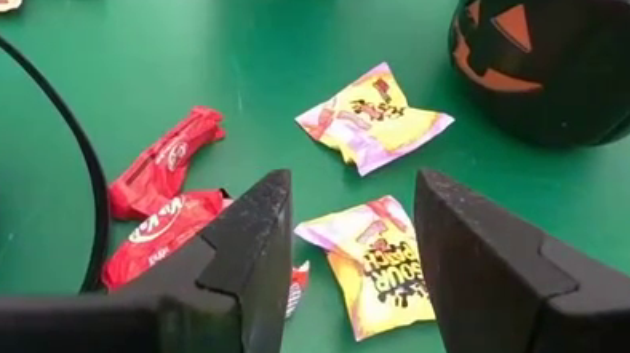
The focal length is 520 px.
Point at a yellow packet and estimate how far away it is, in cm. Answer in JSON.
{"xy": [363, 234], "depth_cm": 28.1}
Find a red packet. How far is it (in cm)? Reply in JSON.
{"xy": [147, 186], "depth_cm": 28.1}
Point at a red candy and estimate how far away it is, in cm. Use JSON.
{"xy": [171, 226], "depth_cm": 26.4}
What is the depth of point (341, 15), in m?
0.434
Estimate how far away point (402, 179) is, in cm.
33.1
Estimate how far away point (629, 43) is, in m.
0.272
